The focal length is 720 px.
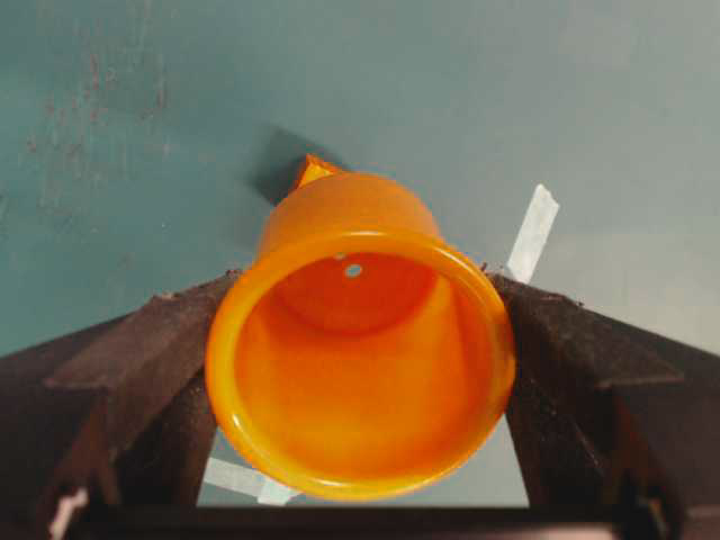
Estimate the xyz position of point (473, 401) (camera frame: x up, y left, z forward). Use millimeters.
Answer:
(-26, -24, 138)

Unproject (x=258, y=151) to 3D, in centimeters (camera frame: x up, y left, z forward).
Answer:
(4.4, 3.4, 27.3)

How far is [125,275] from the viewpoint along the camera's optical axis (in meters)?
0.281

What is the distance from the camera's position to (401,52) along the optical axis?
26.9 centimetres

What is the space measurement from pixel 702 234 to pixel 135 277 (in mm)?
234

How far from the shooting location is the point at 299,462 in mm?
135

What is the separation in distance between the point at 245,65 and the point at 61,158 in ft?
0.253

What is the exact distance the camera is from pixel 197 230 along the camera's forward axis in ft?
0.915

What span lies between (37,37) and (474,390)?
0.681 feet

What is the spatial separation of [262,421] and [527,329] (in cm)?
5.3

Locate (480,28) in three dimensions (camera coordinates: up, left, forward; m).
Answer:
(0.089, -0.051, 0.270)

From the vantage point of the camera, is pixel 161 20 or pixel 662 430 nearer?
pixel 662 430

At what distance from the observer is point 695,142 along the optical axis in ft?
0.949

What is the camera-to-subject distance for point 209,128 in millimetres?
269

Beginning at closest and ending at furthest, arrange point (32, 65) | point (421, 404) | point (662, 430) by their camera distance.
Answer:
point (662, 430) → point (421, 404) → point (32, 65)

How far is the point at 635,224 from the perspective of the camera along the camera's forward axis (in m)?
0.296

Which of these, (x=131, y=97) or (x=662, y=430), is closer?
(x=662, y=430)

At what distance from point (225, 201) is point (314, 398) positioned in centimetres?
14.0

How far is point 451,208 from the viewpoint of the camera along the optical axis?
28.6 centimetres

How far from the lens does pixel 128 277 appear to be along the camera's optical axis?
0.922 feet

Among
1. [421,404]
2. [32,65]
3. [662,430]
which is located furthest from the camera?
[32,65]

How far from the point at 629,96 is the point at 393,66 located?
0.312 feet

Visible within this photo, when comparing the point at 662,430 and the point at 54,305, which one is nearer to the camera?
the point at 662,430
